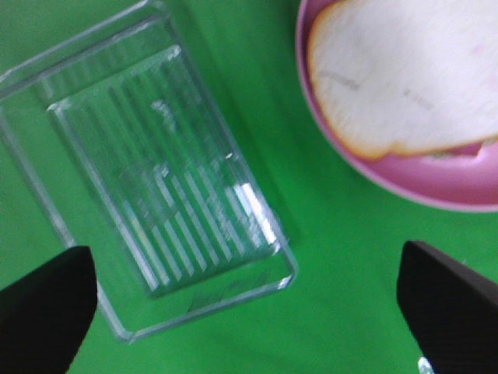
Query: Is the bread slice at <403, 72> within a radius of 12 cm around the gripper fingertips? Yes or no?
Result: No
